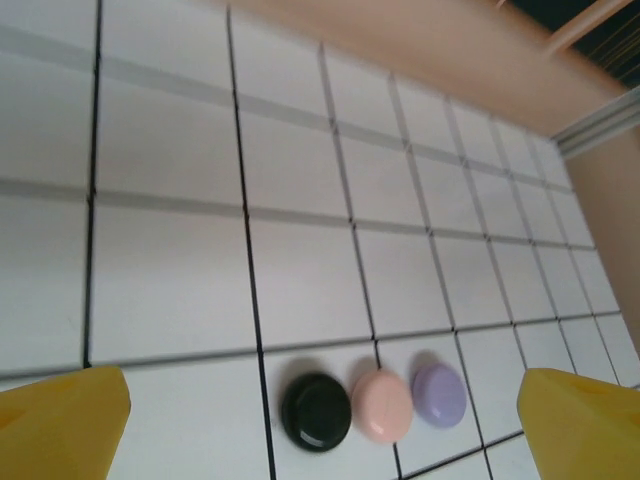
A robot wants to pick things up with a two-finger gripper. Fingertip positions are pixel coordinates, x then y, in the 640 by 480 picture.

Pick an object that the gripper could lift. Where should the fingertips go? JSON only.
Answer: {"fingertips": [[309, 356], [311, 471]]}

